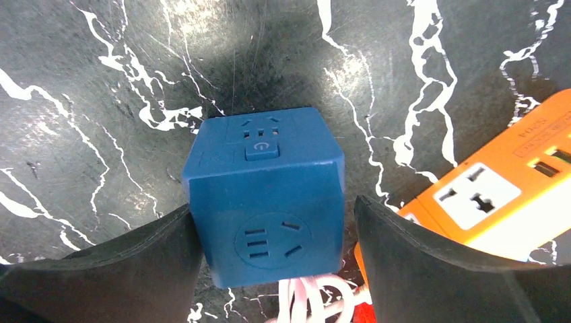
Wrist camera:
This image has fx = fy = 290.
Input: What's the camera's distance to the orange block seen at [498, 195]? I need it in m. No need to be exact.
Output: 0.15m
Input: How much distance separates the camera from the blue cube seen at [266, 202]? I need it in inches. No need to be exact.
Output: 4in
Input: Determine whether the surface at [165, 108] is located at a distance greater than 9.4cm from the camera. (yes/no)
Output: yes
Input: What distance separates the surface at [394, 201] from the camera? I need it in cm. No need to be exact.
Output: 19cm
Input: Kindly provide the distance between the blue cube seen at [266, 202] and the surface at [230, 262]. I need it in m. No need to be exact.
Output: 0.03m
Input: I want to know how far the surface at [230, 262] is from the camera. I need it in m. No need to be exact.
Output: 0.12m
